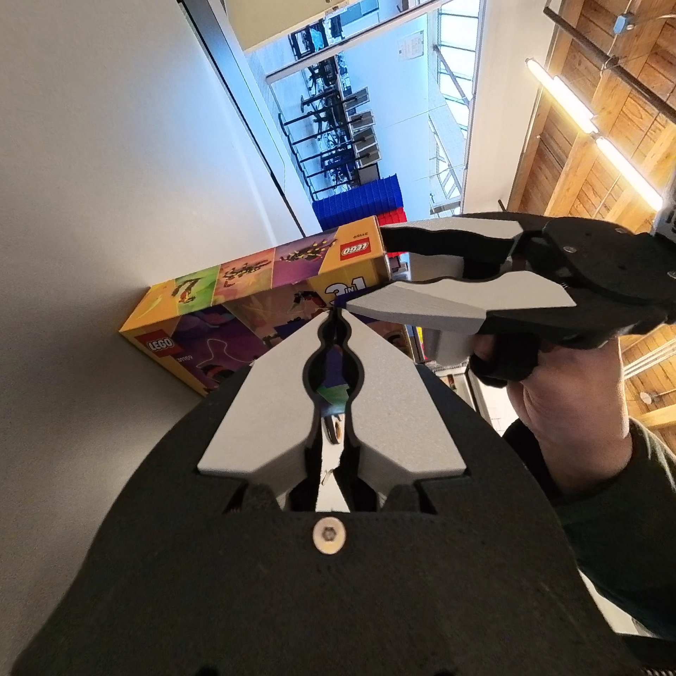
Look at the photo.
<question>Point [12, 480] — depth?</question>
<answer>~0.11 metres</answer>
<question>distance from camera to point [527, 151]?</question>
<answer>~4.36 metres</answer>
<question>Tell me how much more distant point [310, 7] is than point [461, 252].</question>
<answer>~2.16 metres</answer>
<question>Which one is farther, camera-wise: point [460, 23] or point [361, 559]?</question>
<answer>Point [460, 23]</answer>
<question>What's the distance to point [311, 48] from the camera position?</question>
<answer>~4.94 metres</answer>
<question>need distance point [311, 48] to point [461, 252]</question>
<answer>~6.93 metres</answer>
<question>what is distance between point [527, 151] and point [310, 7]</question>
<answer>~3.75 metres</answer>
